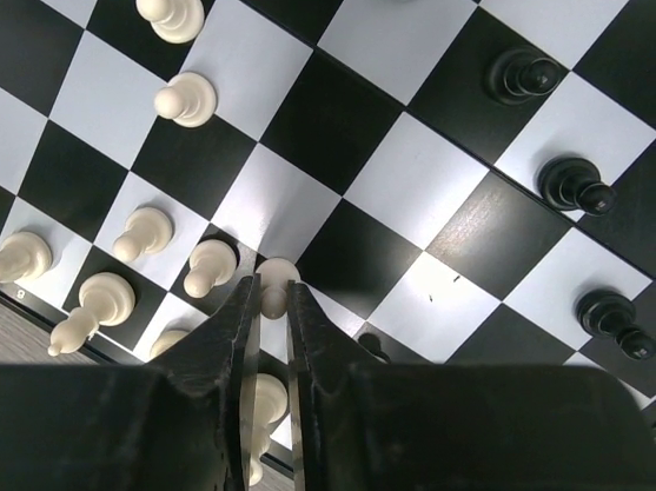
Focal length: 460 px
To get to the board seen at (356, 157) in this view, which way must the white pawn seen at (107, 296) slide, left or right?
Right

Moving the small black pawn seen at (570, 184) horizontally to reach the white pawn seen at (107, 296): right or left?
Left

Up or down: where is the small black pawn seen at (570, 184) in the image relative to the white pawn seen at (107, 296)?
Up

To put the board seen at (356, 157) at the white pawn seen at (107, 296), which way in the frame must it move? Answer with up or down.
Down

